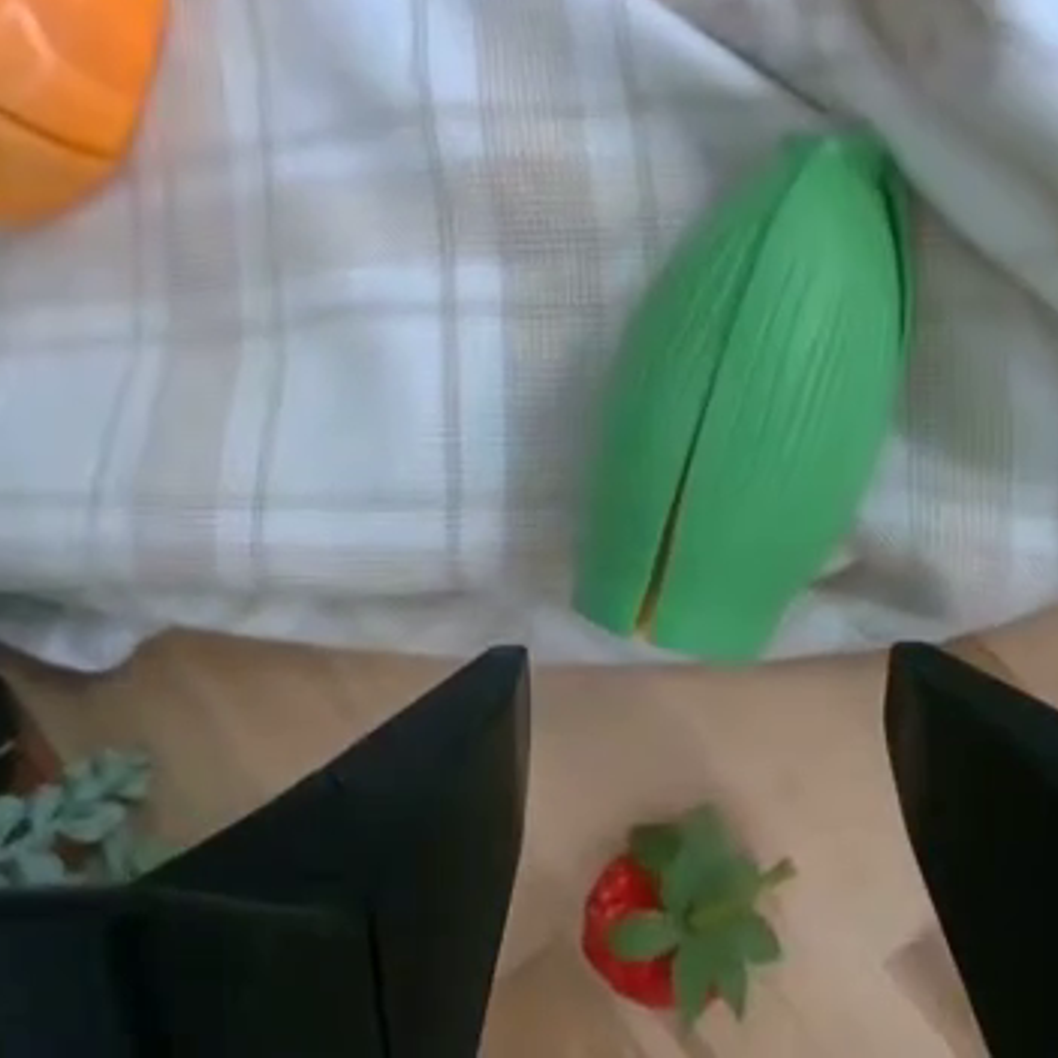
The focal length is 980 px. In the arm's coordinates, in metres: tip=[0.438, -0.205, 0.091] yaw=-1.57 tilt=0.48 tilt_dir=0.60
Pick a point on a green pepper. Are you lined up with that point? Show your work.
Green pepper: pixel (746, 393)
Spot straight below the gripper: (808, 632)
Offset right in the image: about -0.005 m
Offset up in the image: about 0.039 m
Image right, in the arm's axes = (cos(yaw), sin(yaw)) = (cos(-1.57), sin(-1.57)) = (0.001, -1.000)
Image up, in the arm's axes = (-sin(yaw), cos(yaw)) = (1.000, 0.001)
Move = offset right * image right + offset up * image up = -0.005 * (0.001, -1.000) + 0.039 * (1.000, 0.001) = (0.039, 0.005) m
Target = tip + move = (0.438, -0.205) + (0.039, 0.005) = (0.477, -0.200) m
Length of the move = sqrt(0.039^2 + 0.005^2) = 0.039 m
Lined up (within 0.02 m)? 0.039 >= 0.02, so no
